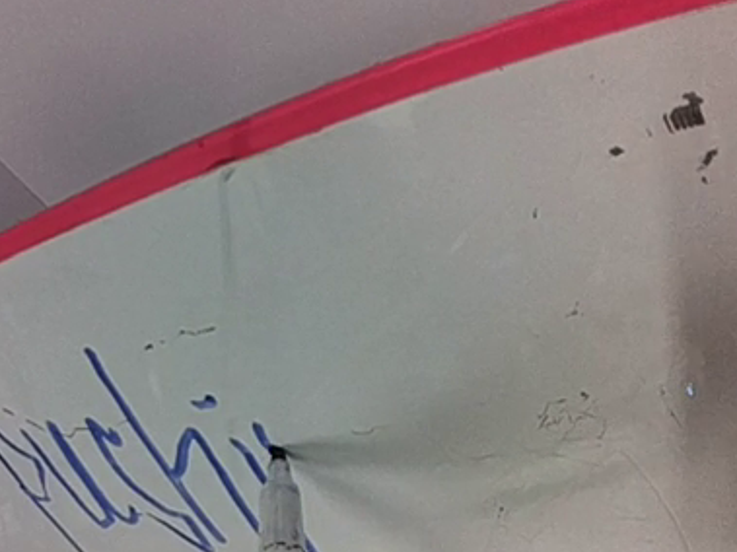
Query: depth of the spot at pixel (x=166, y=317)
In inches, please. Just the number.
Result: 5.5
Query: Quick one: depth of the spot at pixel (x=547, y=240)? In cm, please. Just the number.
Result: 11.2
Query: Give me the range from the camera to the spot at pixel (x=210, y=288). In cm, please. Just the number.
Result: 13.4
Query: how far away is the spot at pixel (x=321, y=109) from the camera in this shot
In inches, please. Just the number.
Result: 4.3
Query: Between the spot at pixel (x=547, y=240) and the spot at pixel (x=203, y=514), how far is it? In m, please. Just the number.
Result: 0.122
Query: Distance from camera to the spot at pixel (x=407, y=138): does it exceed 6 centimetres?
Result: Yes.
